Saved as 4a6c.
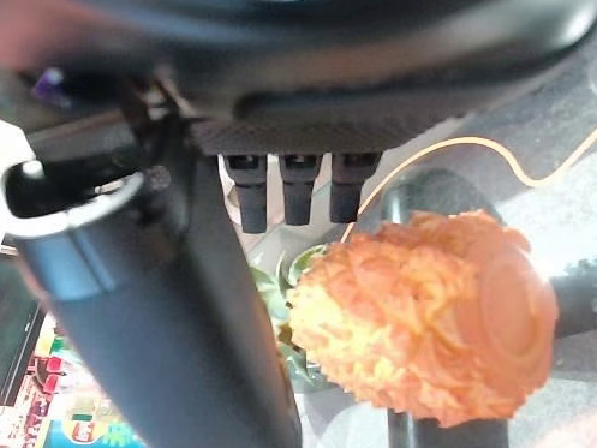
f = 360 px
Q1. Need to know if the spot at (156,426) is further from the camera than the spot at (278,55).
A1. Yes

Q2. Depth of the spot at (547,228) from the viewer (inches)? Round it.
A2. Around 9 inches

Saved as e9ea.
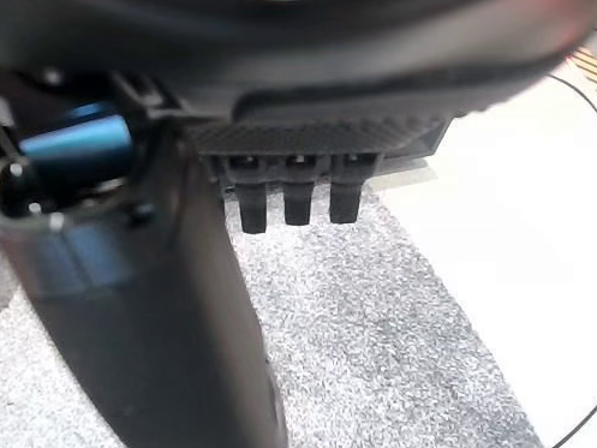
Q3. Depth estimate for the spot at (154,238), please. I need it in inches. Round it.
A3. Around 2 inches

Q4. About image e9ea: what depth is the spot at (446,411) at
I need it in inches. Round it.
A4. Around 17 inches

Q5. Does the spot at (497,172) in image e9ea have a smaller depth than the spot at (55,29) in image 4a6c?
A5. No

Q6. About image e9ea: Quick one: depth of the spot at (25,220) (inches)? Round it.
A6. Around 2 inches

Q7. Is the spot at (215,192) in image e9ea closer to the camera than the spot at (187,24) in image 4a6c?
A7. No

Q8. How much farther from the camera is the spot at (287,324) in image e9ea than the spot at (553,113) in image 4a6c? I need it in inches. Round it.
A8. 9 inches

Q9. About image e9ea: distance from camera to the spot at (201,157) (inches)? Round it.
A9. Around 3 inches

